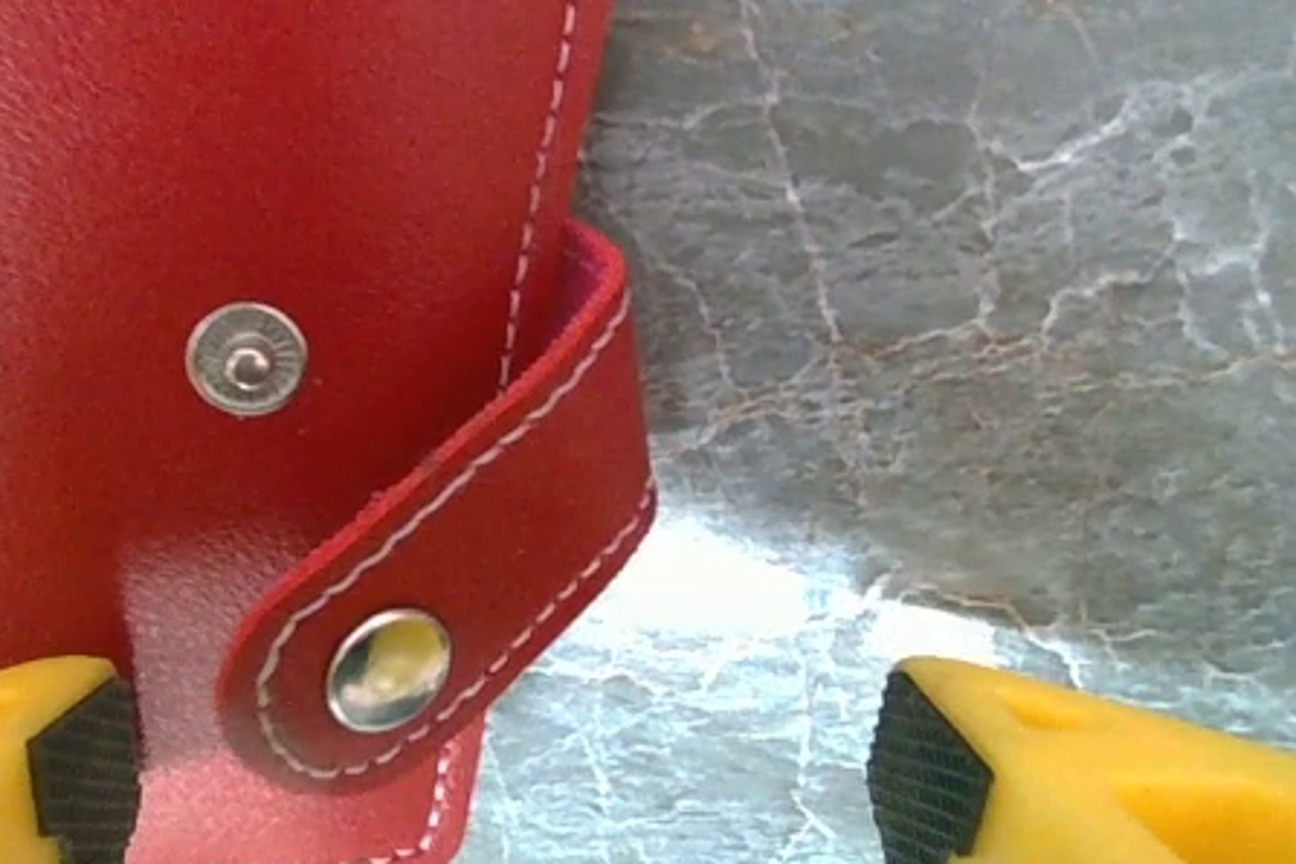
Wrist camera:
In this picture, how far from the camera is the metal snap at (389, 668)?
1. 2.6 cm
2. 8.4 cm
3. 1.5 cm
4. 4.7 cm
2
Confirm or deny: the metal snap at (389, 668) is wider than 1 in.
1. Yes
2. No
2
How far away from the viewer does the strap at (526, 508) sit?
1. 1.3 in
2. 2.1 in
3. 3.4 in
3
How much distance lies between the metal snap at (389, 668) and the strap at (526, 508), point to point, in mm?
15 mm
